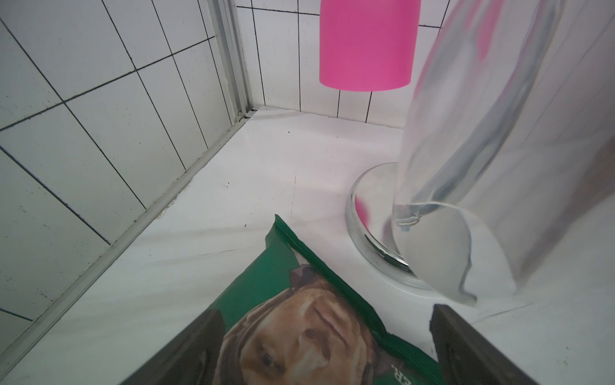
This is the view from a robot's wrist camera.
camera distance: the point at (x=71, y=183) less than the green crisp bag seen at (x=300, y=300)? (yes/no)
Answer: no
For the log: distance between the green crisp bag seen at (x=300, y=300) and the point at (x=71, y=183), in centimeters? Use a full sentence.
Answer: Taking depth into account, the green crisp bag seen at (x=300, y=300) and the point at (x=71, y=183) are 27.0 centimeters apart.
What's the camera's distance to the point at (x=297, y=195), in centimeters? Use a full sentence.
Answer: The point at (x=297, y=195) appears at a camera distance of 27.0 centimeters.
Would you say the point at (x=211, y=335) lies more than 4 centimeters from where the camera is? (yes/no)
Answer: yes
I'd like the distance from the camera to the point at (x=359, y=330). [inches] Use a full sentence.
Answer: Measured from the camera, the point at (x=359, y=330) is 5.1 inches away.
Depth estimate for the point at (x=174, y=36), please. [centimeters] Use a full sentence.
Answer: From the lens, the point at (x=174, y=36) is about 30.7 centimeters away.
